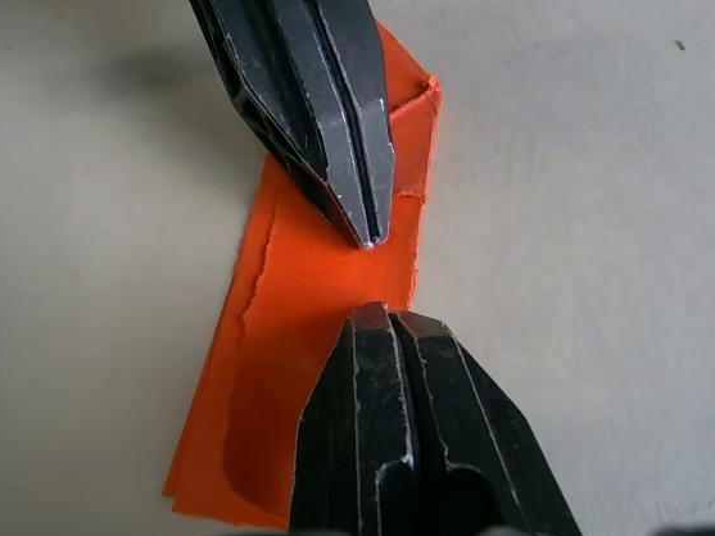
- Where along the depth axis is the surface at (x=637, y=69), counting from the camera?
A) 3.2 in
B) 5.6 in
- B) 5.6 in
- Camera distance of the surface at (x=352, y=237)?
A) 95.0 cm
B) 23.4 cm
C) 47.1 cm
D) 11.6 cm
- D) 11.6 cm
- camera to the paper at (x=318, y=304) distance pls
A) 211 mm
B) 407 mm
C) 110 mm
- C) 110 mm
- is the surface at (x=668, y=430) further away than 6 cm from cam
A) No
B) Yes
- B) Yes
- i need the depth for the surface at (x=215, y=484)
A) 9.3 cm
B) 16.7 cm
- A) 9.3 cm
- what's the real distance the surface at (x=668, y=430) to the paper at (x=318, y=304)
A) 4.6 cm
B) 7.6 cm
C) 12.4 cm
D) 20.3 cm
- B) 7.6 cm
